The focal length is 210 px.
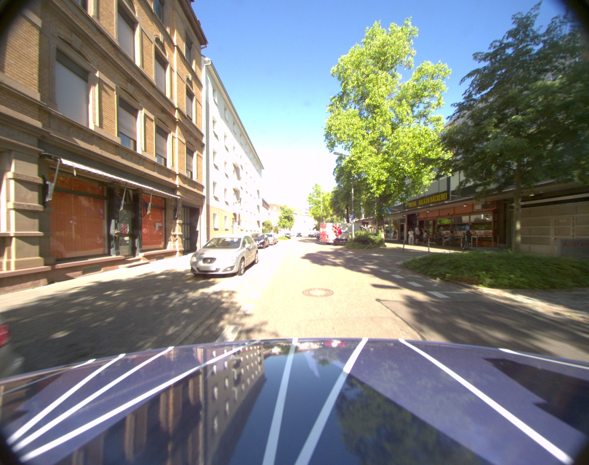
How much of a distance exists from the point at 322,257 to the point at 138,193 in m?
10.1

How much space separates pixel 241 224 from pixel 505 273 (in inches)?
1009

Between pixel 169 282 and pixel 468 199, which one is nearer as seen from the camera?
pixel 169 282

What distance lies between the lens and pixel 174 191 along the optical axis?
12521mm

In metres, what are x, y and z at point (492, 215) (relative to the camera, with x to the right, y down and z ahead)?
(13.65, -1.37, 14.31)

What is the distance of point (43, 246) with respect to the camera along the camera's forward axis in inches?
239

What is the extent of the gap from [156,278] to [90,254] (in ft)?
9.67

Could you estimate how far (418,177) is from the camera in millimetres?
13973

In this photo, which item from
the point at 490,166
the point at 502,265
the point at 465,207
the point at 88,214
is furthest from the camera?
the point at 465,207

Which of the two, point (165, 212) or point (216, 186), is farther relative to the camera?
point (216, 186)

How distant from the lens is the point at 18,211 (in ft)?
17.8

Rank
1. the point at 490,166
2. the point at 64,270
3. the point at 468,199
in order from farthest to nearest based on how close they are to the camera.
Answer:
the point at 468,199, the point at 490,166, the point at 64,270

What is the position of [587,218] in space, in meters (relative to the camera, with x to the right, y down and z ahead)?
(14.27, -0.77, 10.10)

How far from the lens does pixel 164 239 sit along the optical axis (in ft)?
39.6

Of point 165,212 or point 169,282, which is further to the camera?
point 165,212

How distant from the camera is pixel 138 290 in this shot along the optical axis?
5.98 m

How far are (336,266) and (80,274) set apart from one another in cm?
955

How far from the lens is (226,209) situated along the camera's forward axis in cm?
2125

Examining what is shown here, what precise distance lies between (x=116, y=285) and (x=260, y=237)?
1326 centimetres

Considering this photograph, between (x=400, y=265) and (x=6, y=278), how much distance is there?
13151 mm

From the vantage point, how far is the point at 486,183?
8188 mm

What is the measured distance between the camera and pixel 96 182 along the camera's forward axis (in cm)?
782

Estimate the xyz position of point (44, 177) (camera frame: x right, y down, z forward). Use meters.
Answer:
(-7.43, -1.70, 6.12)
